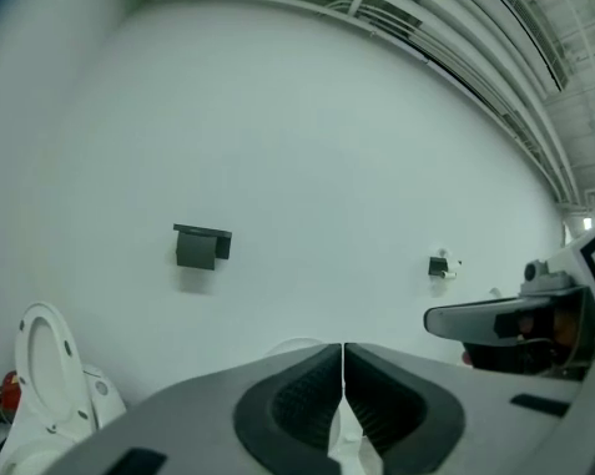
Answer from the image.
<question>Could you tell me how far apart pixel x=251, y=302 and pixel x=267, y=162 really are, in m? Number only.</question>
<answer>0.546</answer>
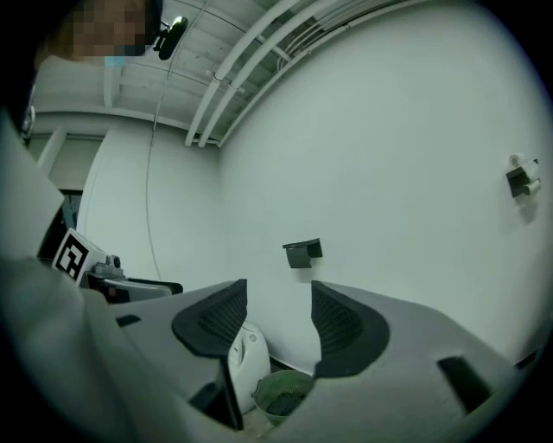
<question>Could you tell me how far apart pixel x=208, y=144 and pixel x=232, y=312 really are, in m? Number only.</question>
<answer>2.219</answer>
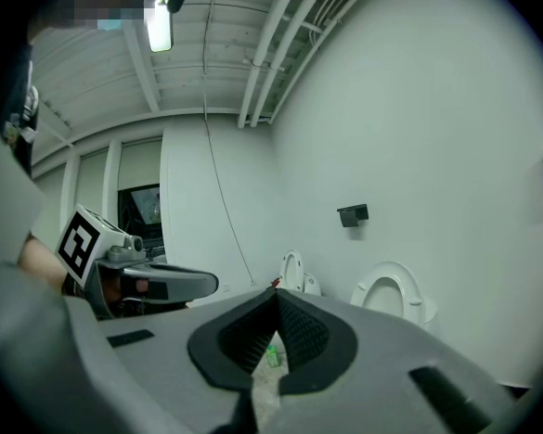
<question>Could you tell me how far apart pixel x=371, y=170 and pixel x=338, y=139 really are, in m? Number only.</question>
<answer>0.374</answer>
